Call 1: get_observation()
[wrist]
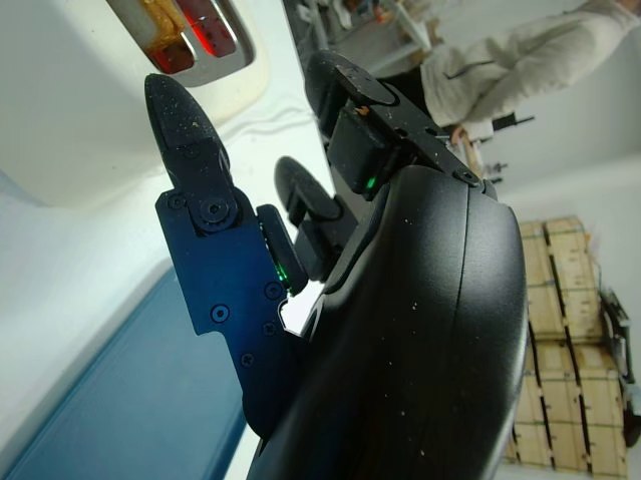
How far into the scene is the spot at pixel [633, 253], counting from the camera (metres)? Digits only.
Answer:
2.416
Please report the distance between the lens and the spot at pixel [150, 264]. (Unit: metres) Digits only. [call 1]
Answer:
0.267
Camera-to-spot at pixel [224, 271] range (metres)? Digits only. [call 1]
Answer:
0.074
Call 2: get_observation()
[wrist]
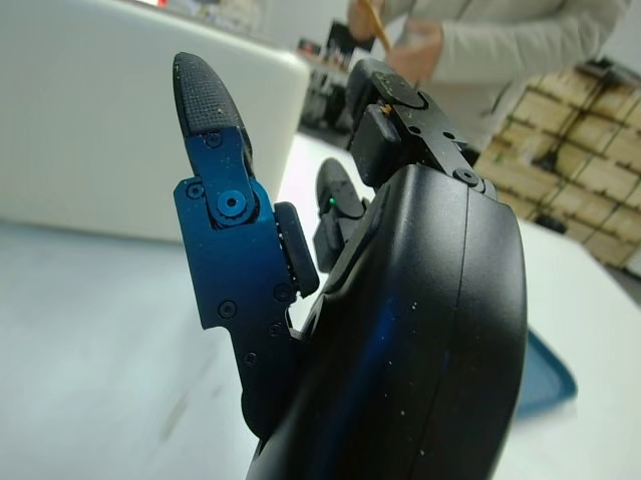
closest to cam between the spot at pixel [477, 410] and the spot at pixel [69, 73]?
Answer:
spot at pixel [477, 410]
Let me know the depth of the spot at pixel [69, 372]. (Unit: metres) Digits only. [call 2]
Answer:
0.159
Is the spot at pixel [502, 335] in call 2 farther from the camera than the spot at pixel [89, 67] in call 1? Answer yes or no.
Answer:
no
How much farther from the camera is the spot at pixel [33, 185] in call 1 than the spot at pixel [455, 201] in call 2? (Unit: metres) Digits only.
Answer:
0.112
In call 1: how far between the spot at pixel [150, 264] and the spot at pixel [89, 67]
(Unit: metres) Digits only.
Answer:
0.185
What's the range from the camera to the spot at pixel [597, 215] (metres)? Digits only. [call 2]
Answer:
2.447
